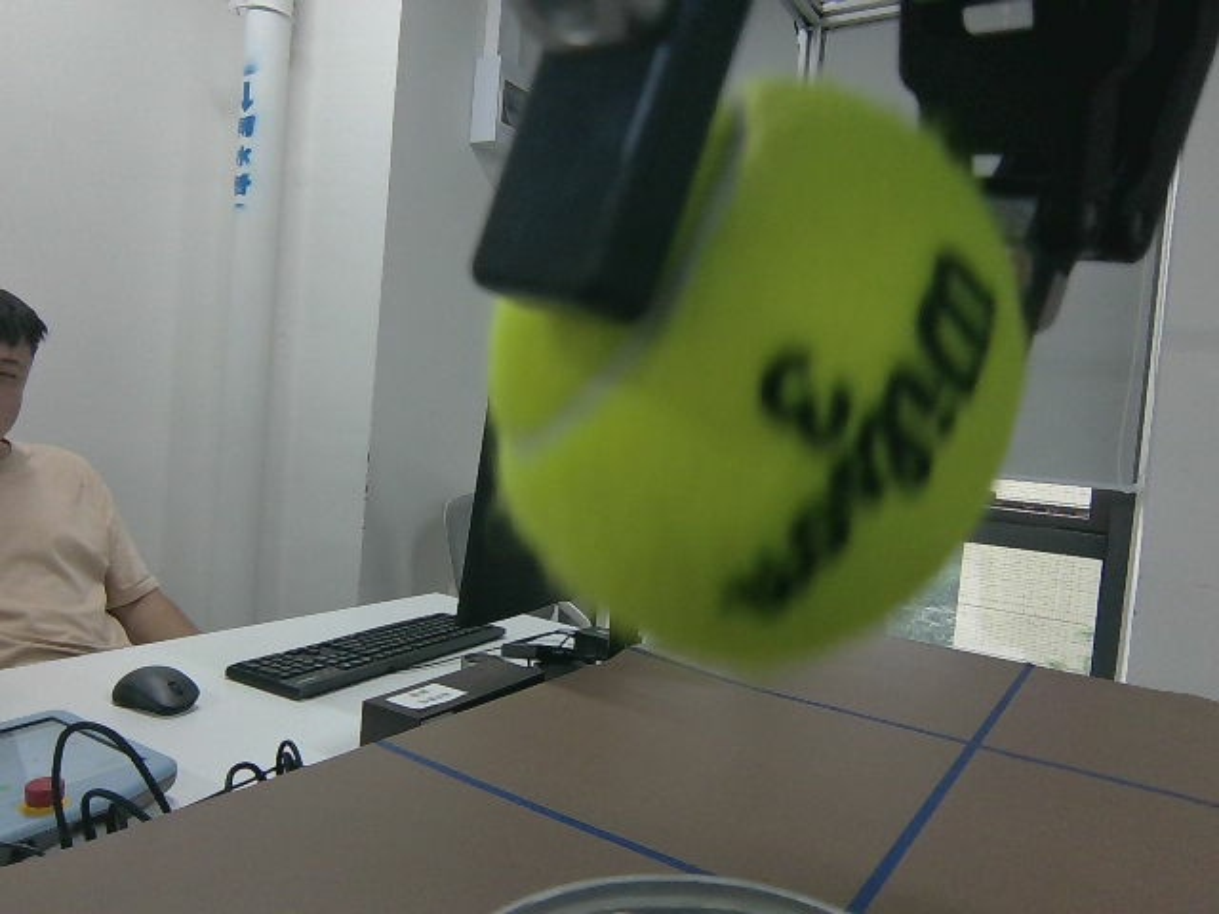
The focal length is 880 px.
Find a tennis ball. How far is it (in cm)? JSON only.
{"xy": [743, 467], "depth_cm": 9.2}
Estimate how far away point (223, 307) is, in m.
2.36
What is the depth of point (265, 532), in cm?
236.2
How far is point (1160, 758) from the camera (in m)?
0.85
